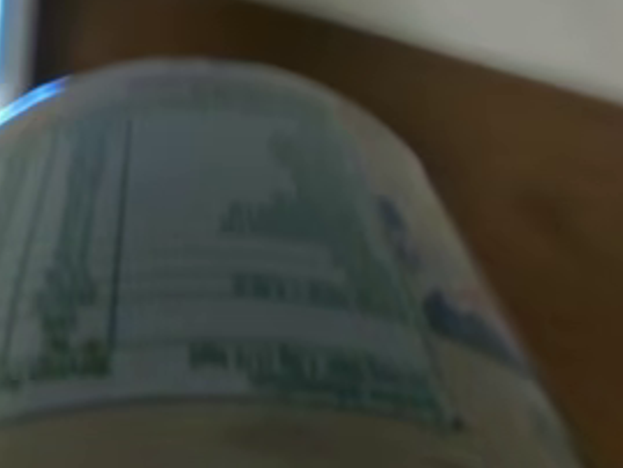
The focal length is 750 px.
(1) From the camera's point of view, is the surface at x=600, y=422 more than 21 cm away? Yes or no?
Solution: Yes.
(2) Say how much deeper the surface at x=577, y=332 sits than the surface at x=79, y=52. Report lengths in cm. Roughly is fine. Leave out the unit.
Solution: 6
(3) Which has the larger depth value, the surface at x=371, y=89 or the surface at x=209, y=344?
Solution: surface at x=371, y=89
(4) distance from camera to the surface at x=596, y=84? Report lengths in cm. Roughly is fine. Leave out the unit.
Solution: 47
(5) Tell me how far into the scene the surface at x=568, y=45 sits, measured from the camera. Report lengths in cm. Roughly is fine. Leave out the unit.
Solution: 43
